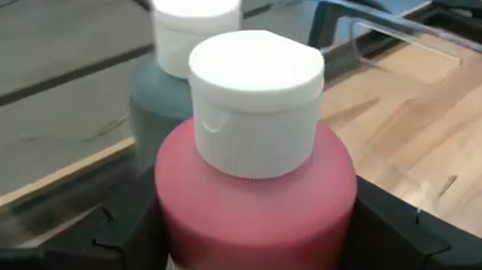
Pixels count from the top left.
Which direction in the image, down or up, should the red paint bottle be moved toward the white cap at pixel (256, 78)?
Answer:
Up.
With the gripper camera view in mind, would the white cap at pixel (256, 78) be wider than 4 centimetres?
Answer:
No.
